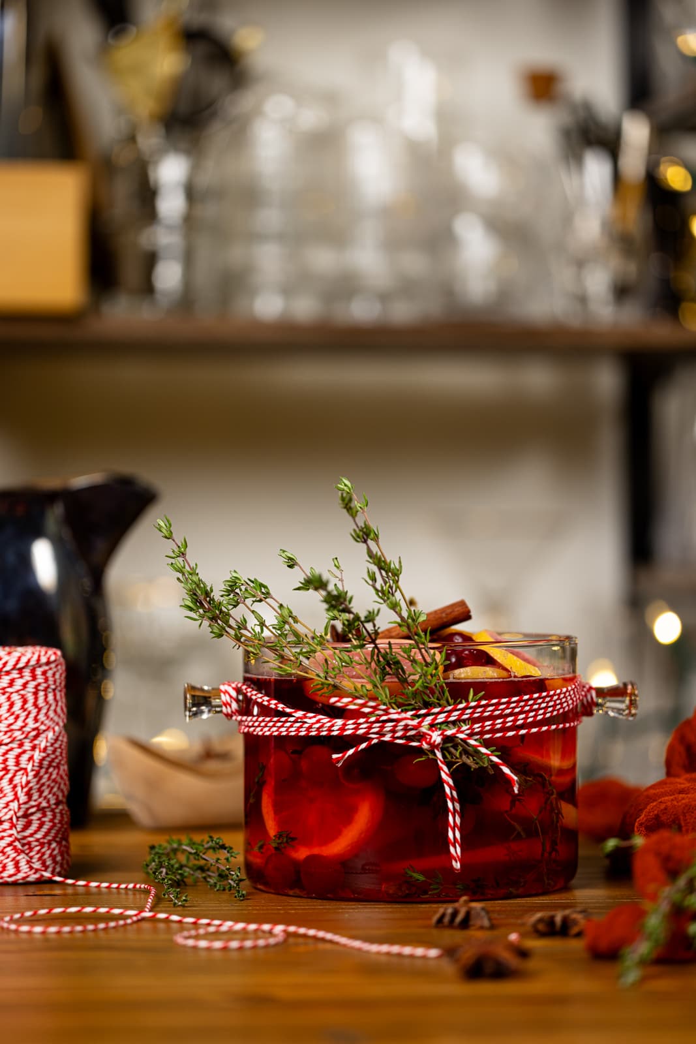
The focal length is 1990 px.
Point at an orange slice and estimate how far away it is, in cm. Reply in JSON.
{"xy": [323, 815], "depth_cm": 94.3}
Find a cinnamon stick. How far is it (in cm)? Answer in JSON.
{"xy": [435, 619], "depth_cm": 99.6}
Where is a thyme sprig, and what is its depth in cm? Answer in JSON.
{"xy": [313, 647], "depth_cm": 94.7}
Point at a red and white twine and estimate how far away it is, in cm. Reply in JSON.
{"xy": [421, 728], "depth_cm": 92.0}
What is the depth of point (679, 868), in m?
0.85
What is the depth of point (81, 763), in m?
1.25
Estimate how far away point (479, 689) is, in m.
0.94
